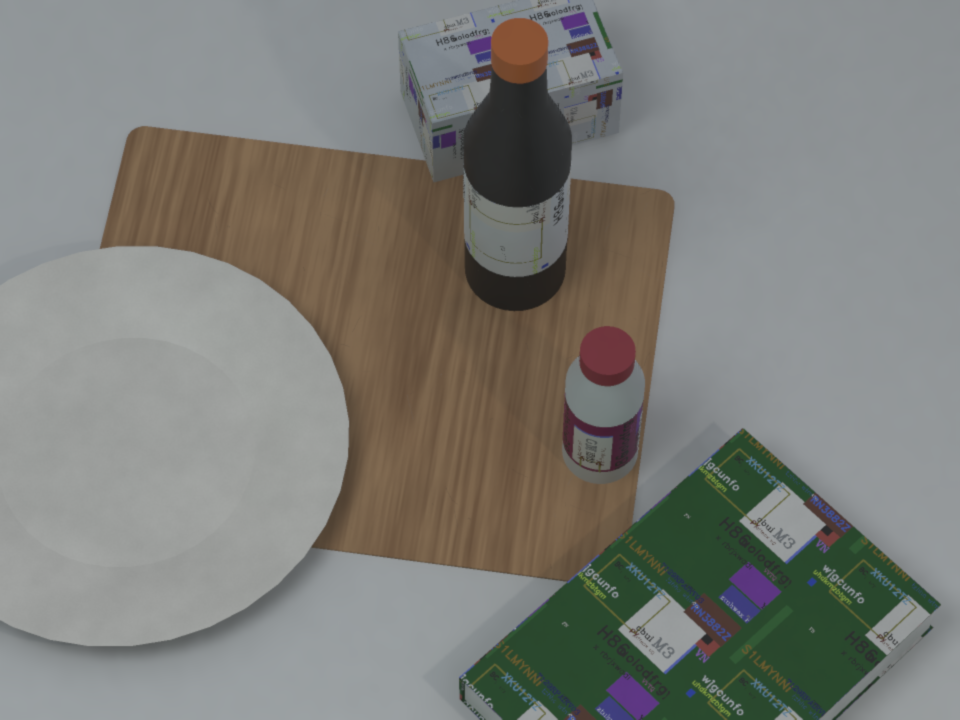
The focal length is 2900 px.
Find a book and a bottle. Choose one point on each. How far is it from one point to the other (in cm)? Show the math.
Book: at (713, 611), depth ~ 157.4 cm
Bottle: at (517, 177), depth ~ 157.6 cm
Offset across the image ~ 25.9 cm
Depth offset = 157.6 - 157.4 = 0.2 cm
Straight-line distance = sqrt(offset across the image**2 + depth offset**2) = sqrt(25.9**2 + 0.2**2) = 25.9 cm
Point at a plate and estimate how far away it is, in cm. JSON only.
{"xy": [157, 444], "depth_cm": 165.4}
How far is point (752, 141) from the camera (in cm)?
176.0
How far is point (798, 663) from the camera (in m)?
1.560
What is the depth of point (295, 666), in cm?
159.4
